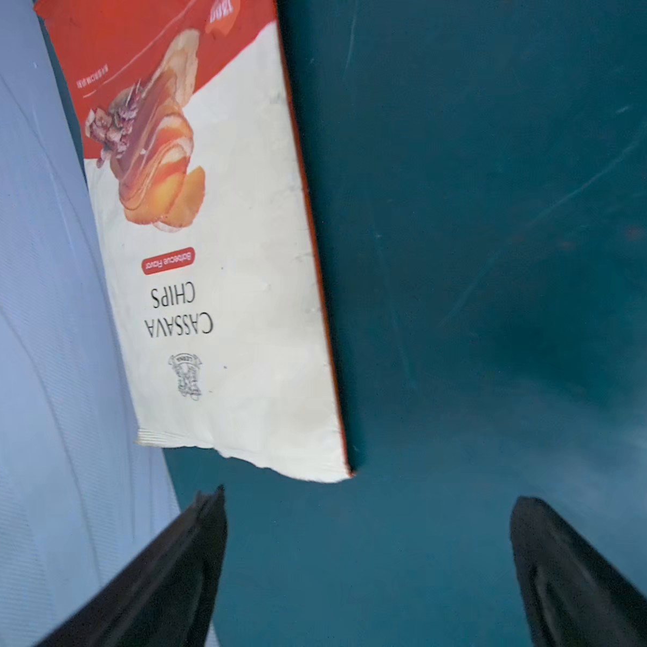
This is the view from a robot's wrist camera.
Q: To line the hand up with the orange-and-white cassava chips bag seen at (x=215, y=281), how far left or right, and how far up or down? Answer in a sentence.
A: I'd say 8.0cm left and 1.8cm up.
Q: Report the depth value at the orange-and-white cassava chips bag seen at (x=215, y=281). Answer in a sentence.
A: It's about 18.8cm away.
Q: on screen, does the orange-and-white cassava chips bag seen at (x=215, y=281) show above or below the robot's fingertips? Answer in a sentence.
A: The orange-and-white cassava chips bag seen at (x=215, y=281) appears above the robot's fingertips in the frame.
